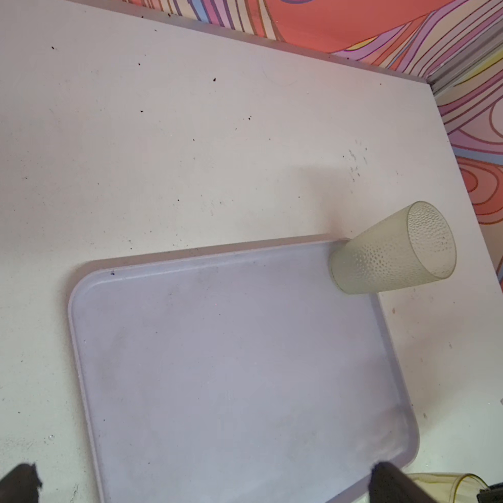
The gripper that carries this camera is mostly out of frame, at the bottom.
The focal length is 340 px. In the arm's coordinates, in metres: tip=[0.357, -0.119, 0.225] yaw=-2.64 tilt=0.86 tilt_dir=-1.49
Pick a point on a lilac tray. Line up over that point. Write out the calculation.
Lilac tray: at (249, 407)
Where the gripper would land: (85, 433)
Gap right in the image ≈ 0.156 m
Gap up in the image ≈ 0.017 m
Image right, in the arm's axes = (cos(yaw), sin(yaw)) = (cos(-2.64), sin(-2.64)) = (-0.877, -0.481)
Image up, in the arm's axes = (-sin(yaw), cos(yaw)) = (0.481, -0.877)
Move = gap right × image right + gap up × image up = 0.156 × (-0.877, -0.481) + 0.017 × (0.481, -0.877) = (-0.129, -0.090) m
Target = tip + move = (0.357, -0.119) + (-0.129, -0.090) = (0.228, -0.209) m
Length of the move = √((-0.129)² + (-0.090)²) = 0.157 m
Lined up before the move (within 0.02 m)? 0.157 ≥ 0.02, so no
